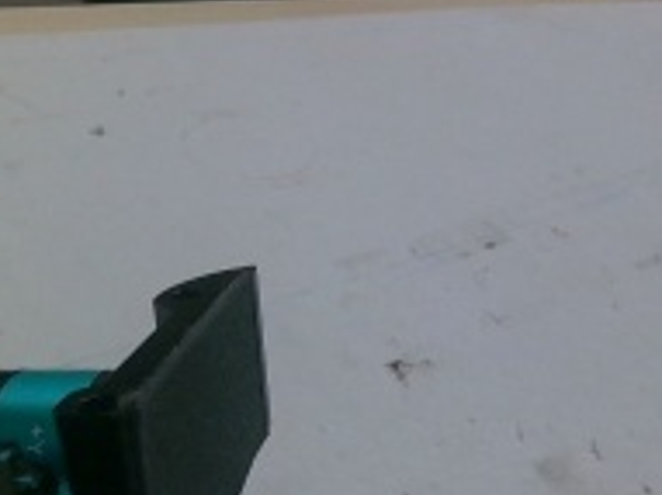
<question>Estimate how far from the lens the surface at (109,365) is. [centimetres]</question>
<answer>In camera coordinates, the surface at (109,365) has a depth of 20.2 centimetres.</answer>
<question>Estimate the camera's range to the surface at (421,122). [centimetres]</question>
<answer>The estimated depth of the surface at (421,122) from the camera is 34.2 centimetres.</answer>
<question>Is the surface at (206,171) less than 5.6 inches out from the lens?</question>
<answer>No.</answer>
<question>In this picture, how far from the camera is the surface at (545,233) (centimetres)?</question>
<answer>Measured from the camera, the surface at (545,233) is 27.8 centimetres away.</answer>
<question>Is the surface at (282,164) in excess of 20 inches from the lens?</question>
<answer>No.</answer>
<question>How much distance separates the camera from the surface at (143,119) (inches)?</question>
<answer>The camera sees the surface at (143,119) at a depth of 12.2 inches.</answer>
